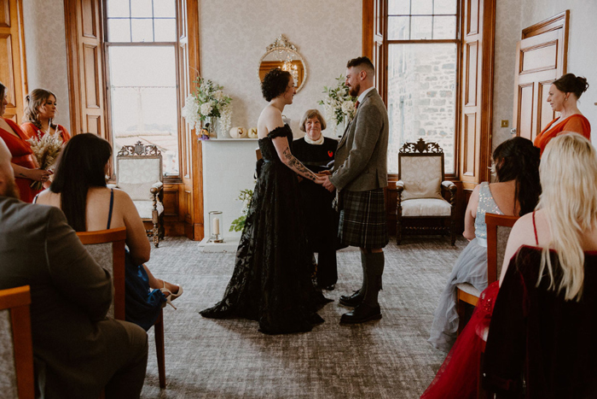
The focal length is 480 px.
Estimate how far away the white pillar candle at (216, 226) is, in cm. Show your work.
Endpoints: (216, 217), (215, 235)
True span ≈ 20.2 cm
Span in the image = √((216 - 215)² + (235 - 217)²) = 18 px
Distance = focal length · true span / span in the image = 480 · 20.2 / 18 = 538.7 cm
